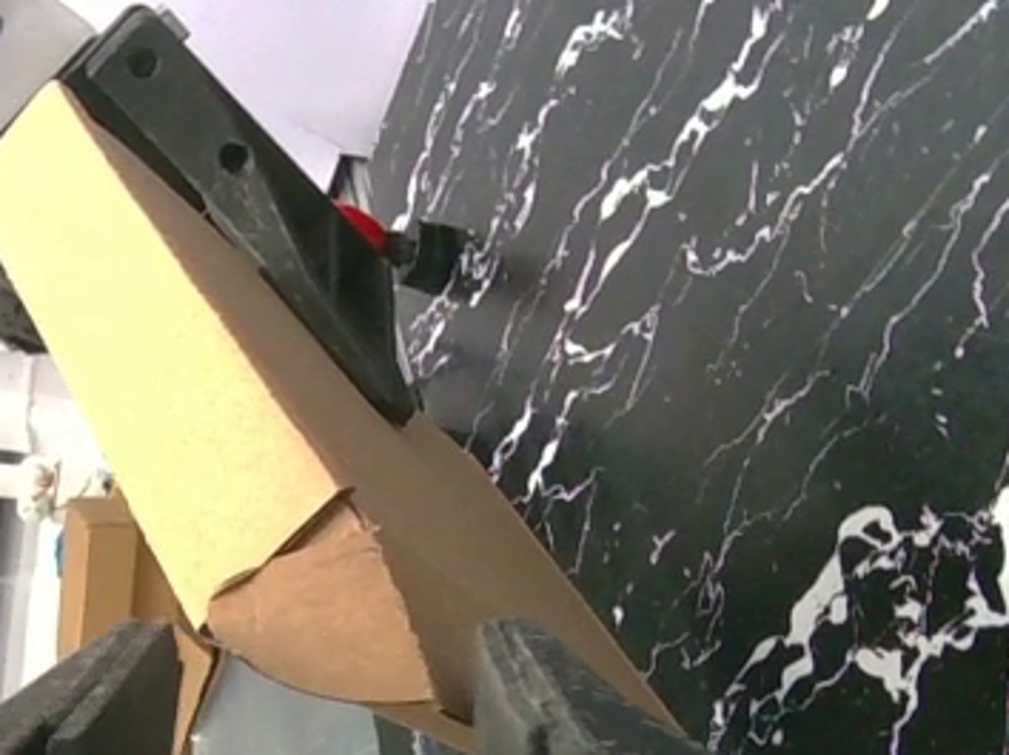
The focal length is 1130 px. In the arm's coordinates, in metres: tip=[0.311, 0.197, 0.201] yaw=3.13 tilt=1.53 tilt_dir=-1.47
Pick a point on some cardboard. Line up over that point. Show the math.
Cardboard: at (332, 542)
Spot straight below the gripper: (342, 638)
Error right in the picture ~ 0.001 m
Error up in the picture ~ 0.014 m
Picture right, in the arm's axes = (cos(yaw), sin(yaw)) = (cos(3.13), sin(3.13)) = (-1.000, 0.012)
Picture up, in the arm's axes = (-sin(yaw), cos(yaw)) = (-0.012, -1.000)
Move = error right * picture right + error up * picture up = 0.001 * (-1.000, 0.012) + 0.014 * (-0.012, -1.000) = (-0.001, -0.014) m
Goal = tip + move = (0.311, 0.197) + (-0.001, -0.014) = (0.310, 0.183) m
Distance to move = sqrt((-0.001)**2 + (-0.014)**2) = 0.014 m
Lined up already (within 0.02 m)? 0.014 < 0.02, so yes
